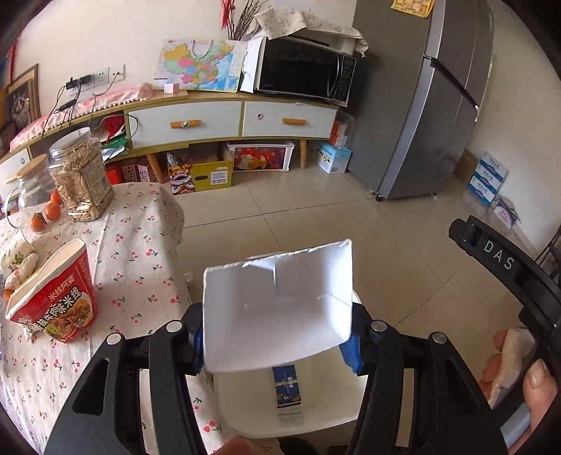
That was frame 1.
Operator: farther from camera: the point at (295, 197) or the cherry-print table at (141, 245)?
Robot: the point at (295, 197)
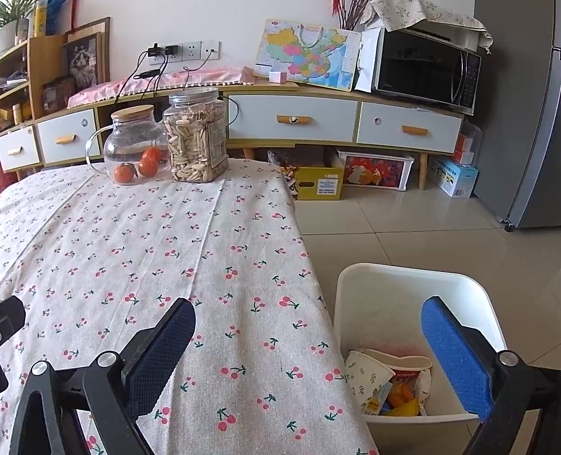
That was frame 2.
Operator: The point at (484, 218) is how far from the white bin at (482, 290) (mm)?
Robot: 903 millimeters
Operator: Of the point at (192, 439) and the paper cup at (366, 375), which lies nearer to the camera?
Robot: the point at (192, 439)
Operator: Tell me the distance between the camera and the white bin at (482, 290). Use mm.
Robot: 311 millimeters
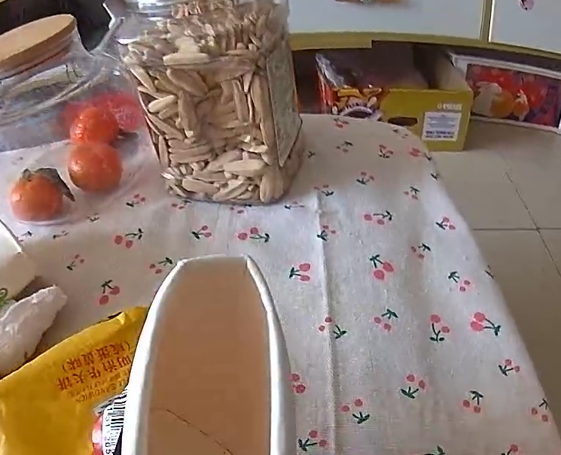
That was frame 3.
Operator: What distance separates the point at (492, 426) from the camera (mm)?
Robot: 192 millimeters
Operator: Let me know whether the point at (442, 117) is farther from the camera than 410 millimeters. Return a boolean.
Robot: true
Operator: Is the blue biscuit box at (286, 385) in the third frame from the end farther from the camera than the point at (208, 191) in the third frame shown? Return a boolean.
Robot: true
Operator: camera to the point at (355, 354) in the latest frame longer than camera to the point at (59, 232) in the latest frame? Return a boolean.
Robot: false
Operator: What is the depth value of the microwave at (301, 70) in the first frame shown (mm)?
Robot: 701 millimeters
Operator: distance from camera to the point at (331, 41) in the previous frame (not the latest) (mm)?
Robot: 949 millimeters
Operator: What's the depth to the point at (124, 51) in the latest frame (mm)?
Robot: 239 millimeters
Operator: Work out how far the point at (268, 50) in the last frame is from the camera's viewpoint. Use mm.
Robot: 244 millimeters
